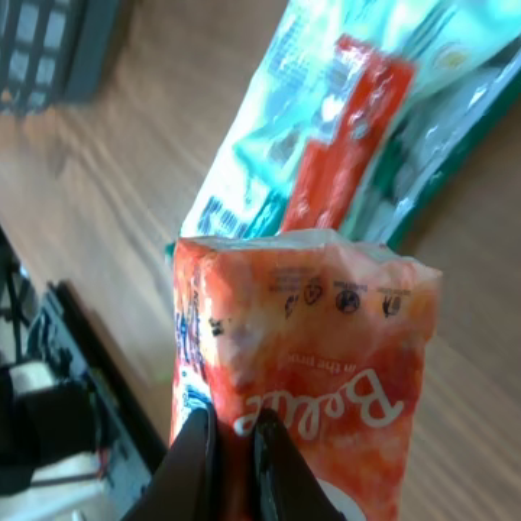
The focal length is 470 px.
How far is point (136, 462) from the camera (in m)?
0.368
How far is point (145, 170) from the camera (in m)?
0.384
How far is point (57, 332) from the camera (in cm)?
45.4
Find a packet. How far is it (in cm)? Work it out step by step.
Pixel: (306, 306)
Endpoints: (175, 372), (421, 377)
Apparent span = sqrt((421 - 175)^2 + (377 - 372)^2) = 246 px
Actual span ≈ 5.4 cm
Depth = focal length * actual span / apparent span = 470 * 5.4 / 246 = 10.3 cm
